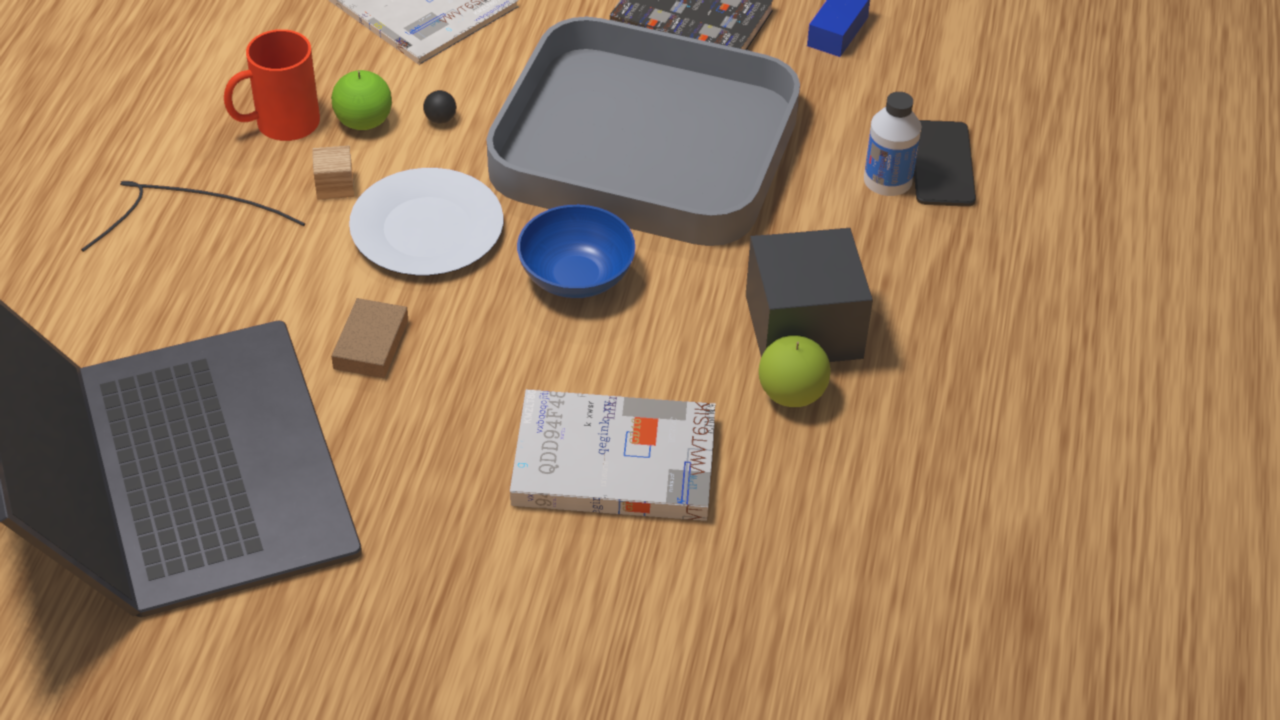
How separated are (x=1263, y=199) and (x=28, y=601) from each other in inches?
56.14

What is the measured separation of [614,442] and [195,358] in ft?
1.49

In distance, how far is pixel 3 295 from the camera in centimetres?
217.4

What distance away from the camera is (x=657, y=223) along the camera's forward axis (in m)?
2.24

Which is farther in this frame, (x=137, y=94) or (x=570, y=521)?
(x=137, y=94)

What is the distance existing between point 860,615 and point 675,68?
818 millimetres

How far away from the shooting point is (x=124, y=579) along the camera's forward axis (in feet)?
6.22

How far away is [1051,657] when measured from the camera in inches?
74.43

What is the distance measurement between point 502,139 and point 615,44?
0.22m

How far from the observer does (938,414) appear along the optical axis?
2.09 meters

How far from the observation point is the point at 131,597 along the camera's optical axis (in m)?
1.89

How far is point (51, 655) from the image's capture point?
6.128 feet

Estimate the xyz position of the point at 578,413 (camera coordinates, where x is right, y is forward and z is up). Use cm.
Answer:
(-6.3, 205.0, -5.5)

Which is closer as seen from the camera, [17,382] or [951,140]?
[17,382]

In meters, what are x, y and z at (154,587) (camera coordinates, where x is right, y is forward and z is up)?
(-0.461, 1.907, -0.216)

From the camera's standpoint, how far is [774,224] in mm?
2274

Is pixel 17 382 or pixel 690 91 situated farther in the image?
pixel 690 91
